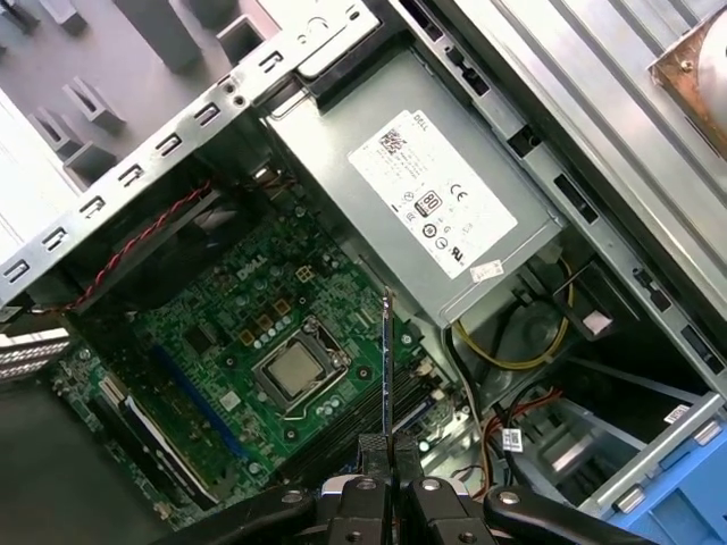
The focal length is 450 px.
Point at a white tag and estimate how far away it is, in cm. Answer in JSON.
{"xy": [435, 193], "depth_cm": 21.7}
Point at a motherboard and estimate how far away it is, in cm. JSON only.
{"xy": [233, 391], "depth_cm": 35.4}
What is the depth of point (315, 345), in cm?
35.2
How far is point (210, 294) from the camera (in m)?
0.356
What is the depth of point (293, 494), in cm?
10.5
